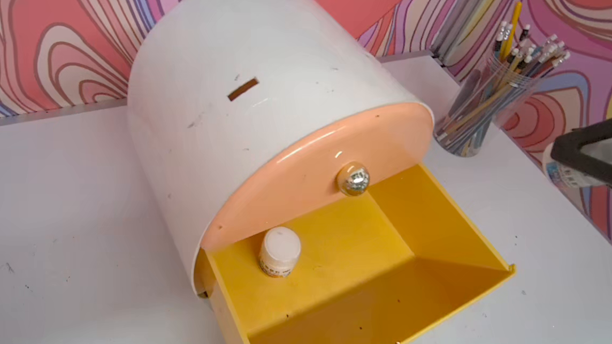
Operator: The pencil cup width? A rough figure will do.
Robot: 0.08 m
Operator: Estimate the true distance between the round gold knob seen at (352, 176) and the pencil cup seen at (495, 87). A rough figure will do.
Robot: 0.41 m
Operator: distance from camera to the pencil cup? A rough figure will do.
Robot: 0.51 m
